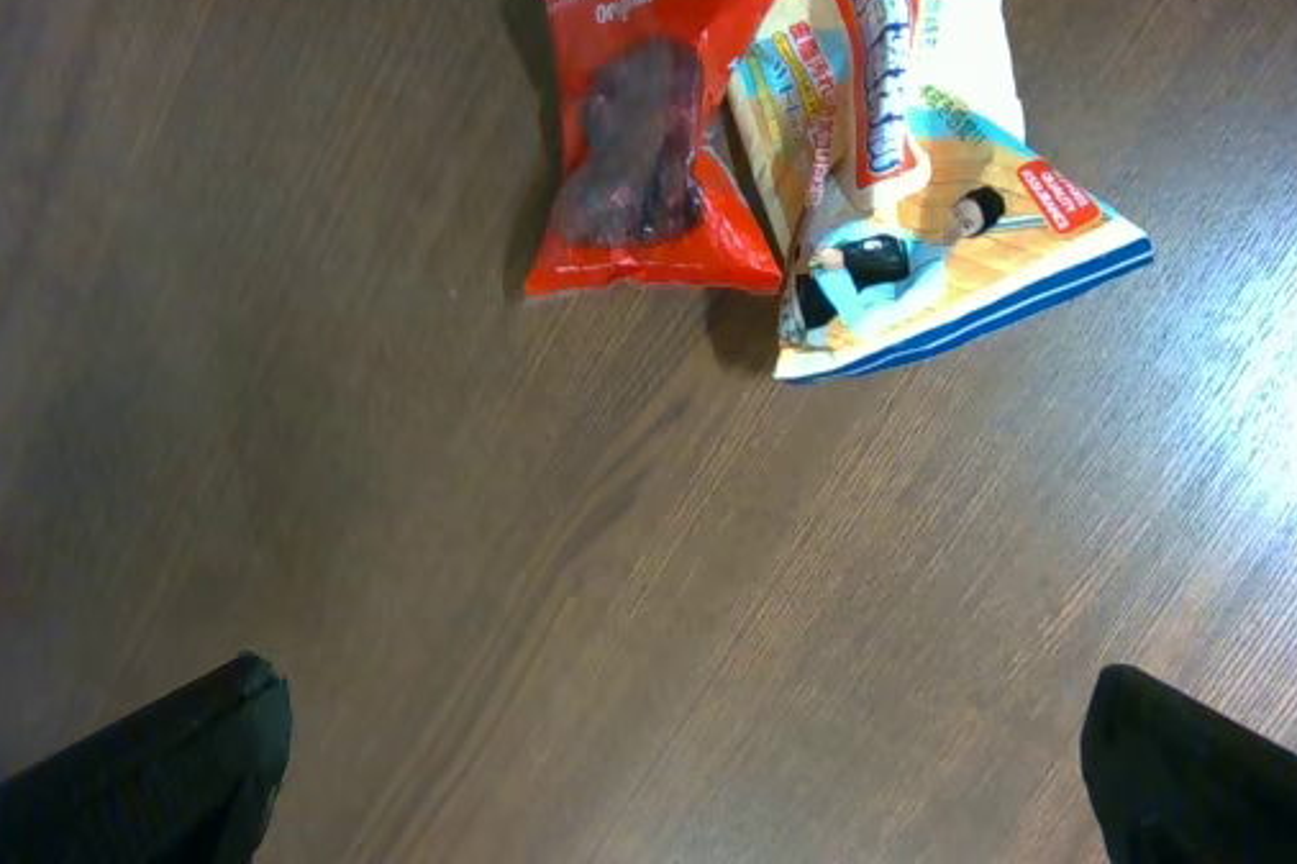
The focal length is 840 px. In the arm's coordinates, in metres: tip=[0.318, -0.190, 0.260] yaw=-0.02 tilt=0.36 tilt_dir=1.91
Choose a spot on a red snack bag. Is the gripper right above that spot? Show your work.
Red snack bag: at (657, 6)
Going straight down, the gripper lands at: (767, 424)
Error right in the image ≈ -0.038 m
Error up in the image ≈ 0.153 m
Image right, in the arm's axes = (cos(yaw), sin(yaw)) = (cos(-0.02), sin(-0.02)) = (1.000, -0.020)
Image up, in the arm's axes = (-sin(yaw), cos(yaw)) = (0.020, 1.000)
Move = error right × image right + error up × image up = -0.038 × (1.000, -0.020) + 0.153 × (0.020, 1.000) = (-0.035, 0.154) m
Goal = tip + move = (0.318, -0.190) + (-0.035, 0.154) = (0.283, -0.036) m
Length of the move = √((-0.035)² + 0.154²) = 0.158 m
Lined up (within 0.02 m)? 0.158 ≥ 0.02, so no
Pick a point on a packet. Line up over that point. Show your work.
Packet: at (941, 237)
Going straight down, the gripper lands at: (767, 424)
Error right in the image ≈ 0.062 m
Error up in the image ≈ 0.074 m
Image right, in the arm's axes = (cos(yaw), sin(yaw)) = (cos(-0.02), sin(-0.02)) = (1.000, -0.020)
Image up, in the arm's axes = (-sin(yaw), cos(yaw)) = (0.020, 1.000)
Move = error right × image right + error up × image up = 0.062 × (1.000, -0.020) + 0.074 × (0.020, 1.000) = (0.063, 0.073) m
Goal = tip + move = (0.318, -0.190) + (0.063, 0.073) = (0.381, -0.117) m
Length of the move = √(0.063² + 0.073²) = 0.096 m
Lined up already (within 0.02 m)? 0.096 ≥ 0.02, so no
